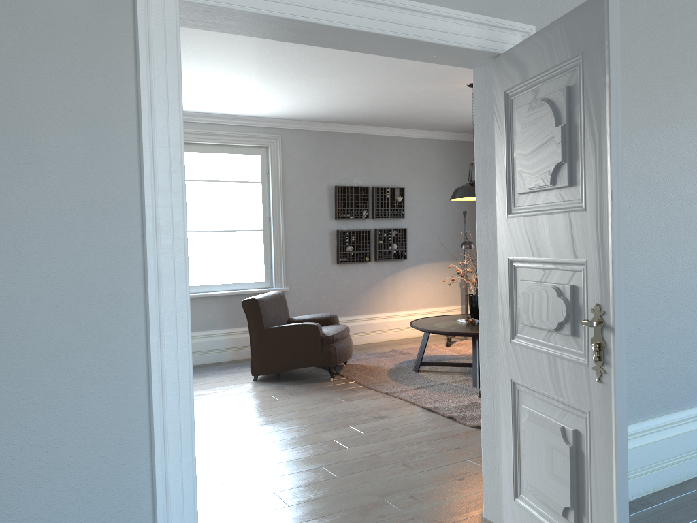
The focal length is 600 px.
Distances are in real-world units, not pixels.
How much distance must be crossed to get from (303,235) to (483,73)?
4.73 meters

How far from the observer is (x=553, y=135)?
84.9 inches

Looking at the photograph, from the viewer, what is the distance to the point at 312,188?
7.29 metres

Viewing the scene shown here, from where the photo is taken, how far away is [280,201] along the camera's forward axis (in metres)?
7.05

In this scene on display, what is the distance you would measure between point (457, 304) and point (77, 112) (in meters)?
7.11

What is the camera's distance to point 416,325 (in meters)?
5.71

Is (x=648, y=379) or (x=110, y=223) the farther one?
(x=648, y=379)

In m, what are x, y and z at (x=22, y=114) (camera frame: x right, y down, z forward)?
(-0.91, -0.40, 1.69)

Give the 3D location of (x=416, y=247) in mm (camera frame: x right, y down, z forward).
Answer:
(903, -134, 8050)

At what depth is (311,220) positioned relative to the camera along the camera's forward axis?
7.29 metres

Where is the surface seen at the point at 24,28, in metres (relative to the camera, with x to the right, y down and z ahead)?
(-0.91, -0.64, 1.69)

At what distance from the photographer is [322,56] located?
4677 mm

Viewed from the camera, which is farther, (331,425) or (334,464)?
(331,425)

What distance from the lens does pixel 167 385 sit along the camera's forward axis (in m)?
1.87

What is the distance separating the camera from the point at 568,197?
2134mm

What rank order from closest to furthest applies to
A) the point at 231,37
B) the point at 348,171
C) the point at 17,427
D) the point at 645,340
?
1. the point at 17,427
2. the point at 645,340
3. the point at 231,37
4. the point at 348,171

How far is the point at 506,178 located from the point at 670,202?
118 cm

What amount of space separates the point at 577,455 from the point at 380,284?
18.6 ft

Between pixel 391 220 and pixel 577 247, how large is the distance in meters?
5.81

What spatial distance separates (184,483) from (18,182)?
103 cm

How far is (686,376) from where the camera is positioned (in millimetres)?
3212

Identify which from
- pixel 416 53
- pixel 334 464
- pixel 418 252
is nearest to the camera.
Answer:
pixel 416 53

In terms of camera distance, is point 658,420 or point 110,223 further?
point 658,420
